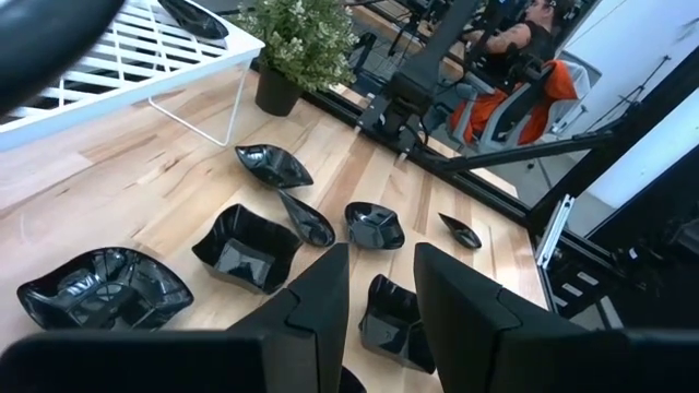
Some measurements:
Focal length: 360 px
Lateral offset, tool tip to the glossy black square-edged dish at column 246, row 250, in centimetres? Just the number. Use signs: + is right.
-12.3

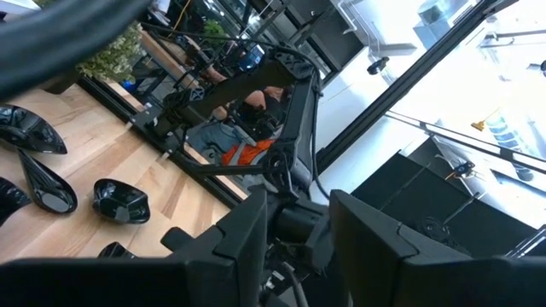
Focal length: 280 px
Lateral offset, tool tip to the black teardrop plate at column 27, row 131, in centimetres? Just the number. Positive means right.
-33.8

